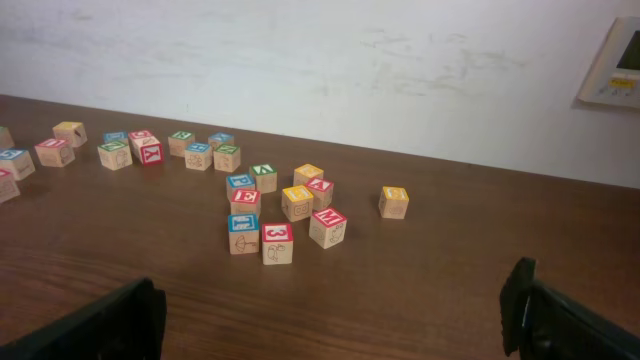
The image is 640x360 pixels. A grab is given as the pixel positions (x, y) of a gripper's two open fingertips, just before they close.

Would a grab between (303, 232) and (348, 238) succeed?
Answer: Yes

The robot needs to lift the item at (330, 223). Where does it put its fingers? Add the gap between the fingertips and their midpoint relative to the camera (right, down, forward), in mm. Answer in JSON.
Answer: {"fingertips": [[290, 230], [360, 235]], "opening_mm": 82, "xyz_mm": [10, 63, 379]}

